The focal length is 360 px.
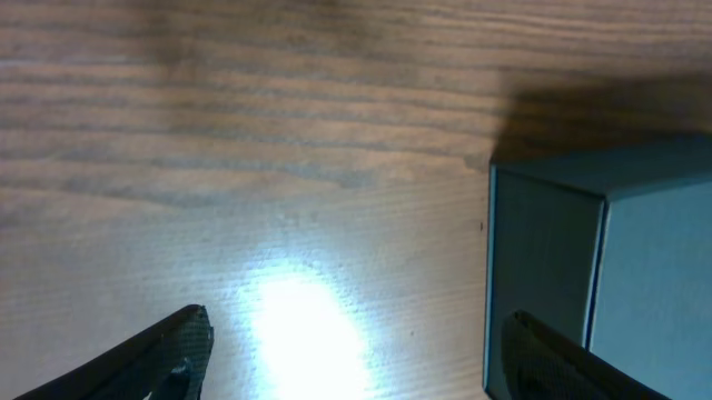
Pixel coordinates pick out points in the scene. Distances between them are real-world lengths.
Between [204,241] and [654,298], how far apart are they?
0.229 metres

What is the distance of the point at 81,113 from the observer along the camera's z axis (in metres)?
0.158

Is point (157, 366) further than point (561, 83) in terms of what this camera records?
No

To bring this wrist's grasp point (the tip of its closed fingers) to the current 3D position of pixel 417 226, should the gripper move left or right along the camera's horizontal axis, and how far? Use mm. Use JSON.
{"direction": "right", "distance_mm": 37}

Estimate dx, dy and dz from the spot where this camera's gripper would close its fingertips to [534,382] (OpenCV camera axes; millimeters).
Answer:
(40, 7, -15)

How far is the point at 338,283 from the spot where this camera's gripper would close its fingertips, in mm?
124

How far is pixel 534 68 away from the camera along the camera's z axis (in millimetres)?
220

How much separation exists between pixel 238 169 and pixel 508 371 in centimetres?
14.8

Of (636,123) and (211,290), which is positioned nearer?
(211,290)

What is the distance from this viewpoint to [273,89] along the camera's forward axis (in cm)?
17.9

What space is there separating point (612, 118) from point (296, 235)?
229 millimetres

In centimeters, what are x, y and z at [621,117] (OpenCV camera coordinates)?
(18.4, -5.9, 25.1)

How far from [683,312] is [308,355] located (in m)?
0.208

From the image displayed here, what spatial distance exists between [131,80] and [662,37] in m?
0.325

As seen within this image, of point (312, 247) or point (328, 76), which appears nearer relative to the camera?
point (328, 76)

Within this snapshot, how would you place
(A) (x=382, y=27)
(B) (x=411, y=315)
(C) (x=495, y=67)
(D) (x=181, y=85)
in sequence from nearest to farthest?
(D) (x=181, y=85) → (A) (x=382, y=27) → (C) (x=495, y=67) → (B) (x=411, y=315)

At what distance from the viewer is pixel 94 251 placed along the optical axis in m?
0.173

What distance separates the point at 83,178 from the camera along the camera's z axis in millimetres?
165

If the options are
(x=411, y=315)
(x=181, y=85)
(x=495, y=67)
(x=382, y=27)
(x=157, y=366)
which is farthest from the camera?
(x=411, y=315)

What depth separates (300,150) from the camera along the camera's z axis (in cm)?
19.1

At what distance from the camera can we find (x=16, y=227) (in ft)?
0.530

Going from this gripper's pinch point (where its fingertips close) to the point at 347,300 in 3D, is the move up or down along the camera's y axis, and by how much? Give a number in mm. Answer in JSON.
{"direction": "down", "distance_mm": 28}

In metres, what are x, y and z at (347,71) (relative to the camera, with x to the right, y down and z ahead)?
(-0.006, -0.067, 0.188)

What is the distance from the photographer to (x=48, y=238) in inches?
6.55

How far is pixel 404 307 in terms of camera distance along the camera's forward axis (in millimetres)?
236

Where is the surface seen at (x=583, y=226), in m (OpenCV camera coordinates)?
(0.103, 0.012, 0.165)
